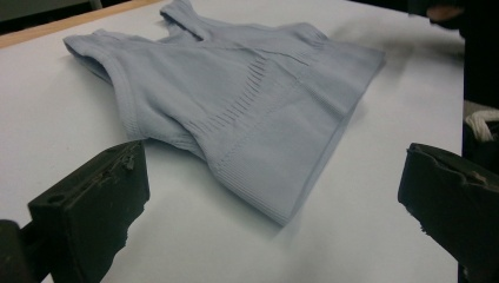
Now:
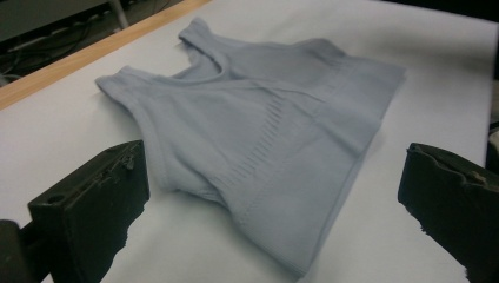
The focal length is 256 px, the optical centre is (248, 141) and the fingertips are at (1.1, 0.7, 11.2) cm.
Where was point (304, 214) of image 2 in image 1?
[287, 166]
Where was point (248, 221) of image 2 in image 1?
[226, 166]
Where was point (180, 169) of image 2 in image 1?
[152, 113]
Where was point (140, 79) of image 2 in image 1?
[115, 38]
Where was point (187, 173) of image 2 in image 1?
[160, 118]
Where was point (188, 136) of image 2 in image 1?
[164, 85]
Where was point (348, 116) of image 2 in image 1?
[332, 81]
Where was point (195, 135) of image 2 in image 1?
[172, 84]
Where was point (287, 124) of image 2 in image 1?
[270, 82]
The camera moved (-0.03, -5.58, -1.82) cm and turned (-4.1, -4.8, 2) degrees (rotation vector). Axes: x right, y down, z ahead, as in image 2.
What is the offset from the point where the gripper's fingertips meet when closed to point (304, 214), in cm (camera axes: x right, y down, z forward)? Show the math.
In image 1: (287, 166)
Lens distortion: small
With the camera's turn undone = (287, 166) rotated by (4.1, 4.8, -2) degrees = (310, 146)
Parallax in y = 146 - 214 = -68 px
Pixels from centre = 146 - 141 = 5 px
Depth = (focal length * move down - pixels from centre * move ahead) / parallax = (256 * (-5.58) - 5 * (-1.82)) / (-68) = (-1428.48 - (-9.1)) / (-68) = -1419.38 / (-68) = 20.9 cm
Right of the camera = (x - centre x) * depth / focal length = (304 - 248) * 20.9 / 256 = 4.6 cm
Down from the camera = (y - centre y) * depth / focal length = (214 - 141) * 20.9 / 256 = 6.0 cm
Offset = (right, down, depth) - fingertips = (4.6, 6.0, 20.9) - (1.1, 0.7, 11.2) = (3.5, 5.3, 9.7) cm
Between the fingers? no
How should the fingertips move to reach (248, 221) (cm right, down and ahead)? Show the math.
In image 1: (226, 166)
Lens distortion: small
With the camera's turn undone = (226, 166) rotated by (4.1, 4.8, -2) degrees = (248, 148)
Parallax in y = 148 - 221 = -73 px
Pixels from centre = 148 - 141 = 7 px
Depth = (focal length * move down - pixels from centre * move ahead) / parallax = (256 * (-5.58) - 7 * (-1.82)) / (-73) = (-1428.48 - (-12.74)) / (-73) = -1415.74 / (-73) = 19.4 cm
Right of the camera = (x - centre x) * depth / focal length = (248 - 248) * 19.4 / 256 = 0.0 cm
Down from the camera = (y - centre y) * depth / focal length = (221 - 141) * 19.4 / 256 = 6.1 cm
Offset = (right, down, depth) - fingertips = (0.0, 6.1, 19.4) - (1.1, 0.7, 11.2) = (-1.1, 5.4, 8.2) cm
Between the fingers? no
